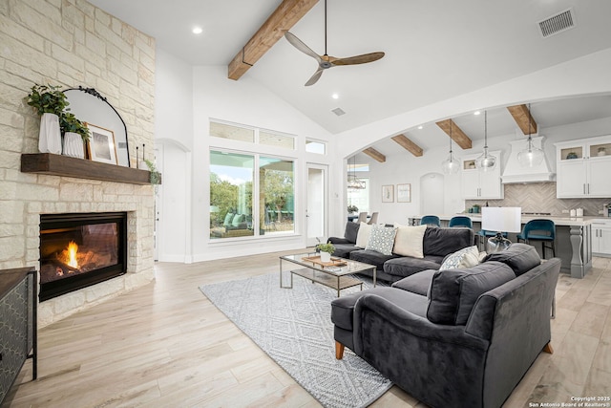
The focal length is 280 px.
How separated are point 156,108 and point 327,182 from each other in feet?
14.7

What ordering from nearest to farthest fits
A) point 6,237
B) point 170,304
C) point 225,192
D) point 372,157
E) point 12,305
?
point 12,305 < point 6,237 < point 170,304 < point 225,192 < point 372,157

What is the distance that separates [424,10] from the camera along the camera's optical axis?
3.74 metres

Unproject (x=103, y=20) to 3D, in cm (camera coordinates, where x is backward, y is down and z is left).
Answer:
(-347, -229, 252)

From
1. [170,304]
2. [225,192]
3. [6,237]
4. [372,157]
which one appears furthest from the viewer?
[372,157]

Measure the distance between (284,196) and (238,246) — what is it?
1697 mm

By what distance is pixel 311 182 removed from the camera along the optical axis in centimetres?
752

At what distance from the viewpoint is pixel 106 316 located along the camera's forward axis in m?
2.94

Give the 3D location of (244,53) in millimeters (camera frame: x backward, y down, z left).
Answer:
(-5035, -2719, 1100)

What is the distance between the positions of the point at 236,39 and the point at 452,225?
5.49 m

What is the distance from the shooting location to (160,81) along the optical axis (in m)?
4.74

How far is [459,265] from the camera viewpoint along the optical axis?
1948 millimetres

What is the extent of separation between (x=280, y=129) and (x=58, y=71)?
14.2 ft

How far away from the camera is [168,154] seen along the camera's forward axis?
561 centimetres

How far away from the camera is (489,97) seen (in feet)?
15.5

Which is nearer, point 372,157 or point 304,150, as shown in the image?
point 304,150

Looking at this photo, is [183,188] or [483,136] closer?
[183,188]

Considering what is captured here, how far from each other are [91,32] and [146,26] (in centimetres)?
94

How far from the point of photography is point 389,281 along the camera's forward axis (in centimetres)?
387

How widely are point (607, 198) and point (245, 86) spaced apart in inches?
327

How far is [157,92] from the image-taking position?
184 inches

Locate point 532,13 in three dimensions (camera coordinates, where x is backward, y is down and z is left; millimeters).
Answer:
(-3410, -2334, -2785)

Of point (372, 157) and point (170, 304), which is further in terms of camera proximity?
point (372, 157)
